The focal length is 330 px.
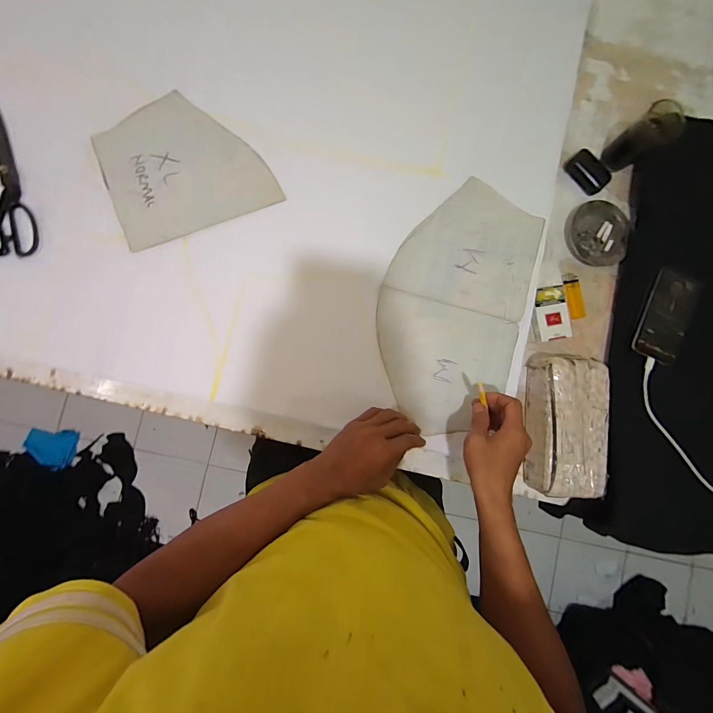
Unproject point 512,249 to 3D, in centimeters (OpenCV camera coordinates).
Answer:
(25.6, -17.6, 54.3)

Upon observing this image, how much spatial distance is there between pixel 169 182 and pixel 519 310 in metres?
0.596

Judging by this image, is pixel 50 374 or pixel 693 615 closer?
pixel 50 374

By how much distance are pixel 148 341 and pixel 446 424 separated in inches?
19.63

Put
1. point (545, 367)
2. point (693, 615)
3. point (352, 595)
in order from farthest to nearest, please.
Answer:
point (693, 615) → point (545, 367) → point (352, 595)

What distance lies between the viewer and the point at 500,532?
394 millimetres

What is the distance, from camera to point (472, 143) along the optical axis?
1.867 ft

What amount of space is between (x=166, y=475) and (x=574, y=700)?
1415mm

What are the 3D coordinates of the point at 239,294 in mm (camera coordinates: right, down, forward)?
(-185, -98, 521)

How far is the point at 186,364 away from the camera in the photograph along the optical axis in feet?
1.766

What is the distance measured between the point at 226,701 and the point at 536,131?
0.784m

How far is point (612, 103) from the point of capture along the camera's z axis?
62.2 centimetres

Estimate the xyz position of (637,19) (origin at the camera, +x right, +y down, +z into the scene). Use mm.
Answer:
(531, -638, 627)

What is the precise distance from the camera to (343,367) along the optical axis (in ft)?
1.779

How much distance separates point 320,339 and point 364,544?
1.001 ft

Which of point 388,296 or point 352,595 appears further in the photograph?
point 388,296

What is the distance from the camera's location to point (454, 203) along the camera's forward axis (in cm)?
54.6

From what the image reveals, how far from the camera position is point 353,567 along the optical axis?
1.042 ft

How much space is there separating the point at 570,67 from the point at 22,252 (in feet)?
3.089

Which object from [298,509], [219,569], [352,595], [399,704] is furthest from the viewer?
[298,509]

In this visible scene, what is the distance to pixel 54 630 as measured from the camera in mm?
247

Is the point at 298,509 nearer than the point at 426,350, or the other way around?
the point at 298,509

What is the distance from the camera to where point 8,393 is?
130.5 centimetres
